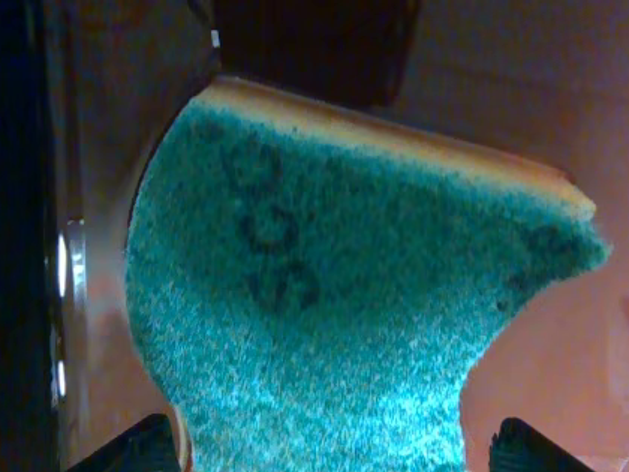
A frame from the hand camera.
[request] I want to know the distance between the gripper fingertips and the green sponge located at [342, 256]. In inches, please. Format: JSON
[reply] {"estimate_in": 1.7}
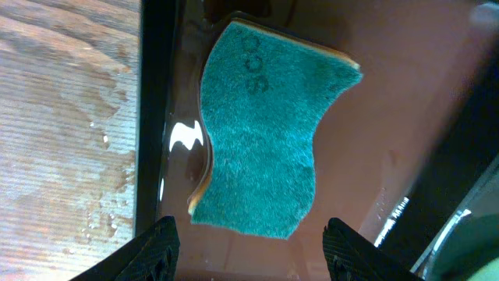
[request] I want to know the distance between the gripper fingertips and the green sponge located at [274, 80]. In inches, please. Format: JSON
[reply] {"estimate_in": 2.6}
